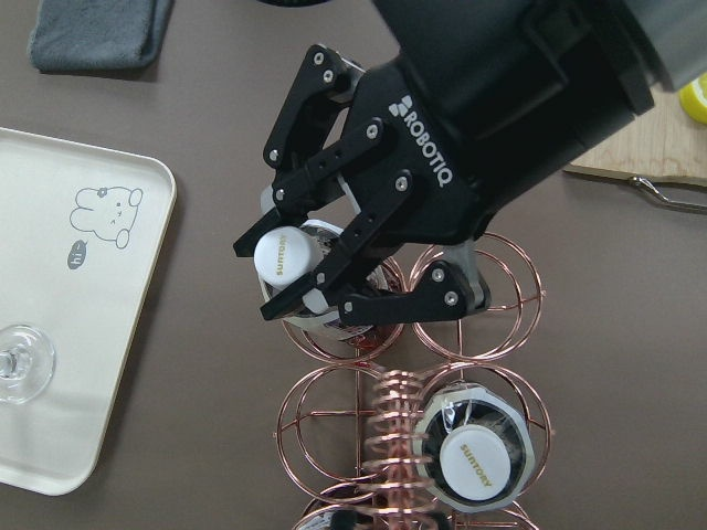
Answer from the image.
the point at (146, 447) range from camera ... 44.4 centimetres
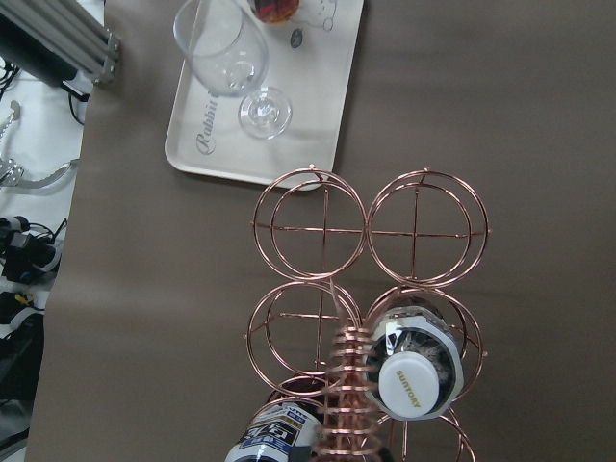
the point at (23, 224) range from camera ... 66.4 centimetres
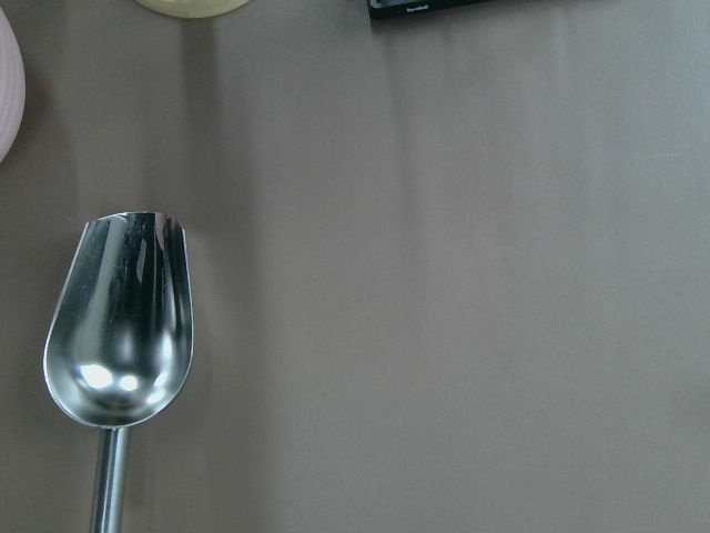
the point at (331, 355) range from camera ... 37.3 centimetres
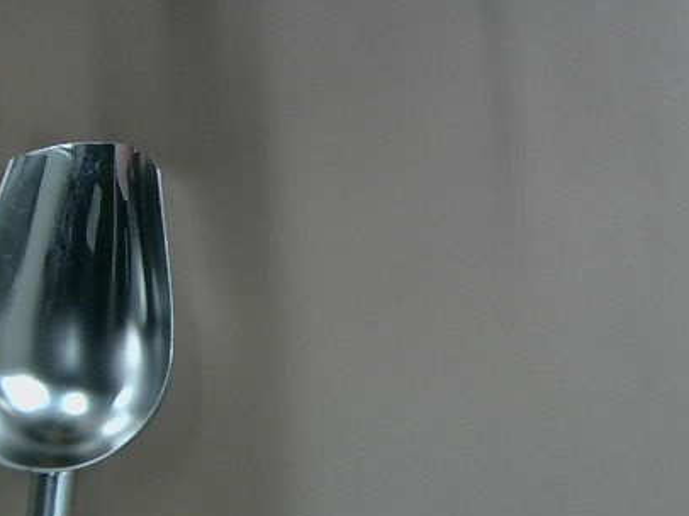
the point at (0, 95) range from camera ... 38.8 centimetres
